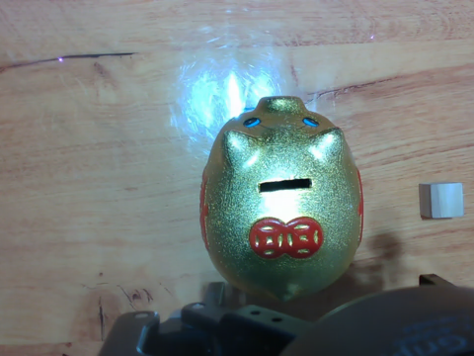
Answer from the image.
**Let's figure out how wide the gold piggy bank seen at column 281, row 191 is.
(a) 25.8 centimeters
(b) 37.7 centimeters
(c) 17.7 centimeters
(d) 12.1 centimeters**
d

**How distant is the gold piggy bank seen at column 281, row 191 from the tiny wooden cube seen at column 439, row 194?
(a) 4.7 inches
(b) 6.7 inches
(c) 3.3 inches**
b

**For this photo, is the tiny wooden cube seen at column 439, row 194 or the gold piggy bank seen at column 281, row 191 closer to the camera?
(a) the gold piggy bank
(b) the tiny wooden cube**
a

